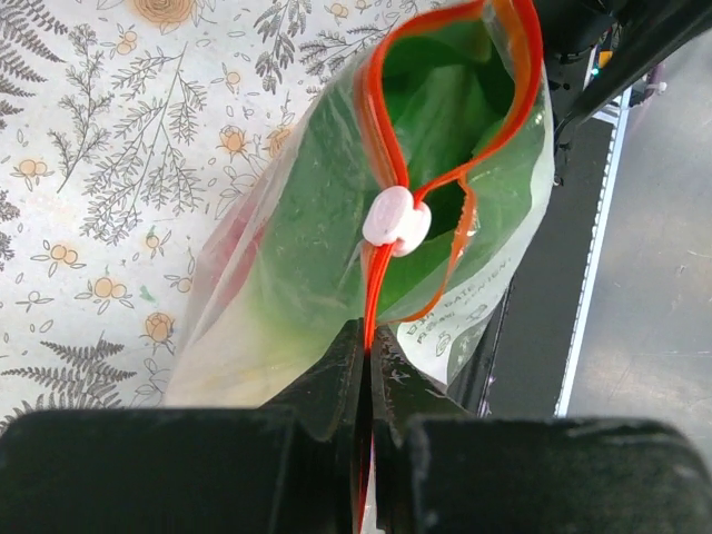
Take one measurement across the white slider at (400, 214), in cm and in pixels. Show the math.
Actual size ≈ 1.5 cm
Edges: (386, 244), (411, 194)
Apparent size = √((411 - 386)² + (244 - 194)²) = 56 px
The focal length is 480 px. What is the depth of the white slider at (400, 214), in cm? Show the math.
Depth = focal length × actual size / apparent size = 480 × 1.5 / 56 = 12.9 cm
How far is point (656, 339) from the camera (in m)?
0.382
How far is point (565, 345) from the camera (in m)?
0.365
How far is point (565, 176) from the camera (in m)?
0.381
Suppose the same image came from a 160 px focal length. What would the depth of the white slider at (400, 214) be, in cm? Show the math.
Depth = focal length × actual size / apparent size = 160 × 1.5 / 56 = 4.3 cm
